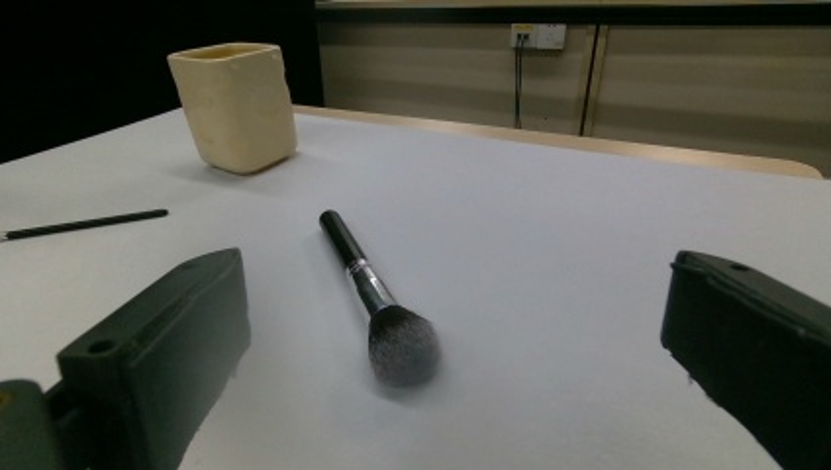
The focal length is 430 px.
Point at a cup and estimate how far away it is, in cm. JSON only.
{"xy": [230, 75], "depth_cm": 36.7}
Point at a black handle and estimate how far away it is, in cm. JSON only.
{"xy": [334, 226], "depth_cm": 29.9}
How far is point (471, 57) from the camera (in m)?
1.470
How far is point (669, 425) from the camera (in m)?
0.174
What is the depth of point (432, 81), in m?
1.569
